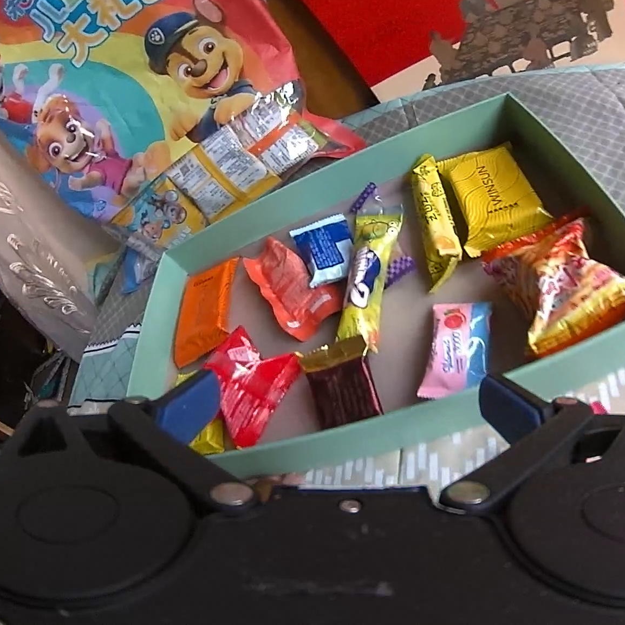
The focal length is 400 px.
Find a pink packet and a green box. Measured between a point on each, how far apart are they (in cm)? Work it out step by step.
Pink packet: pixel (461, 327), depth ≈ 24.2 cm
Green box: pixel (500, 119), depth ≈ 32.6 cm
Offset across the image ≈ 18.6 cm
Depth offset = 32.6 − 24.2 = 8.4 cm
Distance = √(offset across the image² + depth offset²) = √(18.6² + 8.4²) = 20.4 cm
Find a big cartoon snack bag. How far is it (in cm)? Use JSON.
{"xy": [111, 46], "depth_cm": 34.3}
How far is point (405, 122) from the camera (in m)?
0.443
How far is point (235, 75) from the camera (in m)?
0.395
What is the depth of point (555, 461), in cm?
6.4
